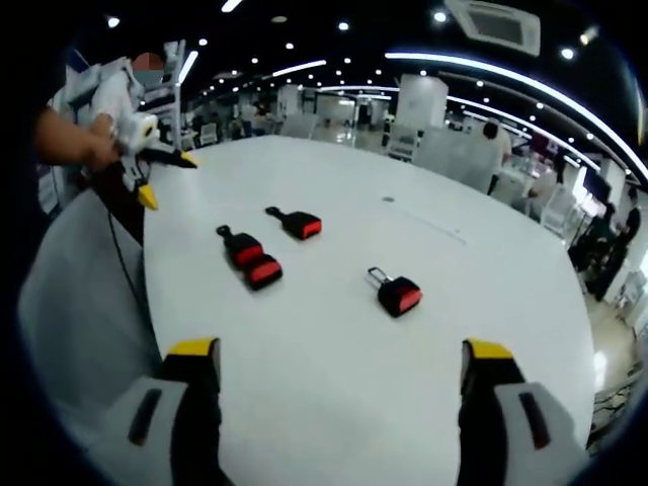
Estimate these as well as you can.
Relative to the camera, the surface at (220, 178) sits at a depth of 0.669 metres.
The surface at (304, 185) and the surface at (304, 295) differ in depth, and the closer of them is the surface at (304, 295).
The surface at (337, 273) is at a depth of 0.324 metres.
